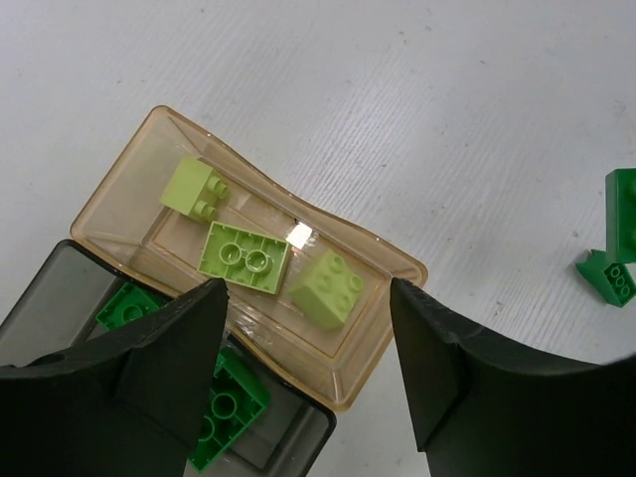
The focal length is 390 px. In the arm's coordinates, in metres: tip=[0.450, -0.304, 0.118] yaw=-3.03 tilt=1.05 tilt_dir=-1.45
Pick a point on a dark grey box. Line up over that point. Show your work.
Dark grey box: pixel (50, 298)
Spot straight below the gripper: (314, 292)
Gap right in the picture ≈ -0.134 m
Gap up in the picture ≈ -0.003 m
Picture right, in the arm's axes = (cos(yaw), sin(yaw)) = (cos(-3.03), sin(-3.03)) = (-0.994, -0.111)
Picture up, in the arm's axes = (-sin(yaw), cos(yaw)) = (0.111, -0.994)
Move = gap right × picture right + gap up × picture up = -0.134 × (-0.994, -0.111) + (-0.003) × (0.111, -0.994) = (0.133, 0.018) m
New position = tip + move = (0.450, -0.304) + (0.133, 0.018) = (0.583, -0.286) m
Length of the move = √(0.133² + 0.018²) = 0.134 m
Lined up before moving (within 0.02 m)? 0.134 ≥ 0.02, so no
